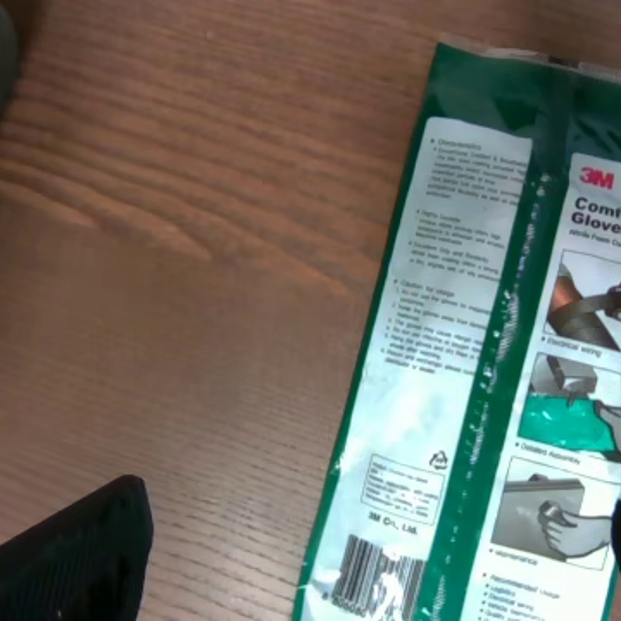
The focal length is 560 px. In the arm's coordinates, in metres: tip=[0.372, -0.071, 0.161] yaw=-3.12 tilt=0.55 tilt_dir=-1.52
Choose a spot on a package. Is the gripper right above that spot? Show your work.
Package: pixel (563, 152)
Spot straight below the gripper: (382, 420)
Offset right in the picture ≈ 0.083 m
Offset up in the picture ≈ 0.122 m
Picture right, in the arm's axes = (cos(yaw), sin(yaw)) = (cos(-3.12), sin(-3.12)) = (-1.000, -0.022)
Picture up, in the arm's axes = (-sin(yaw), cos(yaw)) = (0.022, -1.000)
Move = offset right · picture right + offset up · picture up = 0.083 · (-1.000, -0.022) + 0.122 · (0.022, -1.000) = (-0.080, -0.124) m
Target = tip + move = (0.372, -0.071) + (-0.080, -0.124) = (0.292, -0.195) m
Length of the move = √((-0.080)² + (-0.124)²) = 0.148 m
Lined up (within 0.02 m)? 0.148 ≥ 0.02, so no
